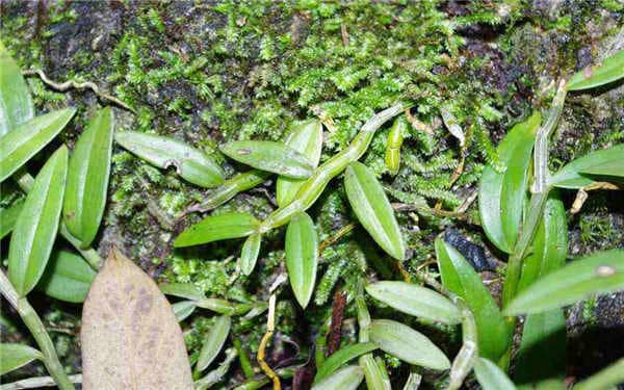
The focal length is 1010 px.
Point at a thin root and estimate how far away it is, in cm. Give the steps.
Position in the image: (76, 86)
Endpoints: (22, 71), (135, 111)
Size in pixels = sqrt((135 - 22)^2 + (111 - 71)^2) = 120 px
Physical size ≈ 3.4 cm
Distance from the camera = focal length * physical size / size in pixels = 1010 * 3.4 / 120 = 28.6 cm
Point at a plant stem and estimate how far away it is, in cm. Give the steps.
Position in the image: (536, 197)
Endpoints: (504, 305), (563, 80)
Size in pixels = sqrt((563 - 504)^2 + (305 - 80)^2) = 233 px
Physical size ≈ 6.1 cm
Distance from the camera = focal length * physical size / size in pixels = 1010 * 6.1 / 233 = 26.4 cm
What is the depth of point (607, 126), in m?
0.277
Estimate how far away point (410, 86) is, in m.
0.267
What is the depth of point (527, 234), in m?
0.265
